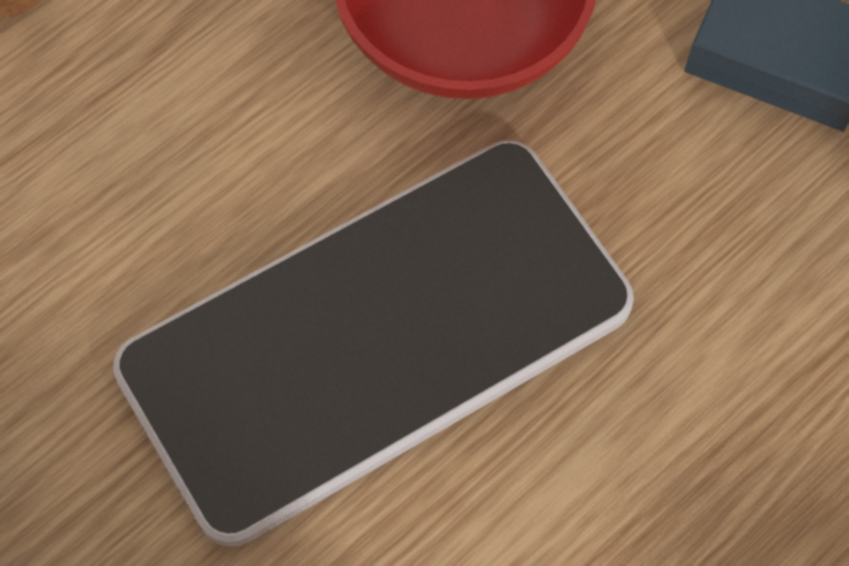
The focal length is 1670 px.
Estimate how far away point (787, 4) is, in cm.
53.9
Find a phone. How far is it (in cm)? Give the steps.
Pixel: (370, 340)
Endpoints: (160, 457), (579, 214)
Apparent size = √((579 − 160)² + (457 − 214)²) = 484 px
Actual size ≈ 14.7 cm
Depth = focal length × actual size / apparent size = 1670 × 14.7 / 484 = 50.7 cm
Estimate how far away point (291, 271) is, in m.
0.509
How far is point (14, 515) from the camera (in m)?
0.485
